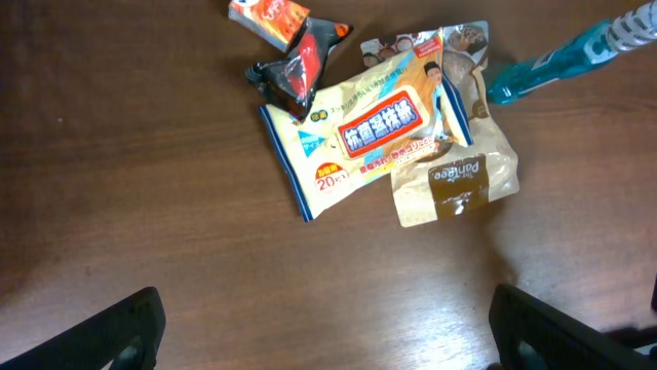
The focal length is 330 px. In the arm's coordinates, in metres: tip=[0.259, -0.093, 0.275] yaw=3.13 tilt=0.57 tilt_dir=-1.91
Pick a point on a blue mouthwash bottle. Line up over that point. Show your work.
Blue mouthwash bottle: at (619, 35)
Where the gripper would land: (276, 235)
Gap right in the picture ≈ 0.288 m
Gap up in the picture ≈ 0.183 m
Picture right, in the arm's axes = (cos(yaw), sin(yaw)) = (cos(3.13), sin(3.13)) = (-1.000, 0.012)
Picture up, in the arm's axes = (-sin(yaw), cos(yaw)) = (-0.012, -1.000)
Move = gap right × picture right + gap up × picture up = 0.288 × (-1.000, 0.012) + 0.183 × (-0.012, -1.000) = (-0.290, -0.180) m
Goal = tip + move = (0.259, -0.093) + (-0.290, -0.180) = (-0.031, -0.273) m
Distance to move = √((-0.290)² + (-0.180)²) = 0.341 m
Lined up to begin with (within 0.02 m)? 0.341 ≥ 0.02, so no
